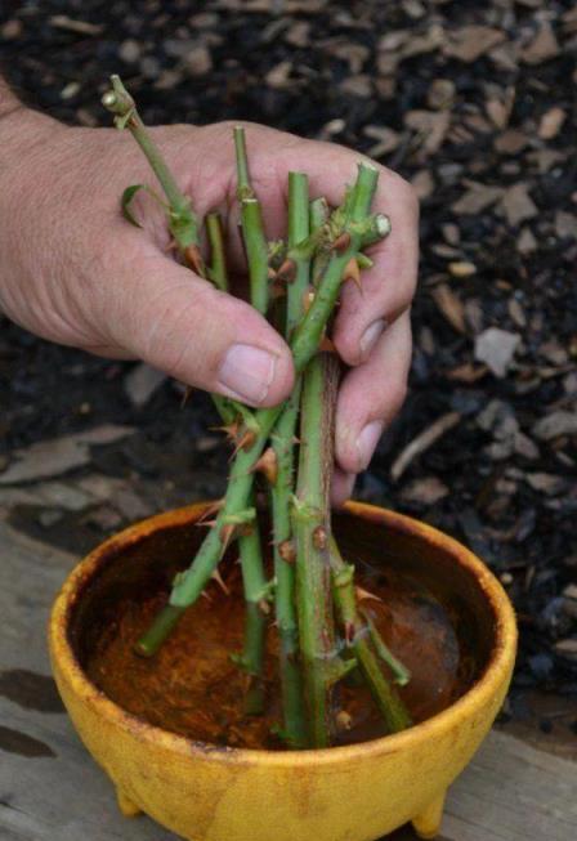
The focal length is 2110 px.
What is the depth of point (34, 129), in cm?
80.3
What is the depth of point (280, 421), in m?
0.678
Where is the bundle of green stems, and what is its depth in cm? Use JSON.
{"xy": [283, 452], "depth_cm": 67.2}
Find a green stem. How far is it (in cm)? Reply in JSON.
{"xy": [287, 490], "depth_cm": 67.1}
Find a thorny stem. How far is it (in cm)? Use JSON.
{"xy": [254, 538], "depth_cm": 68.6}
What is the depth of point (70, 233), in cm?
73.0
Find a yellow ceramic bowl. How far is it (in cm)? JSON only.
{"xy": [289, 777], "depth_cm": 62.7}
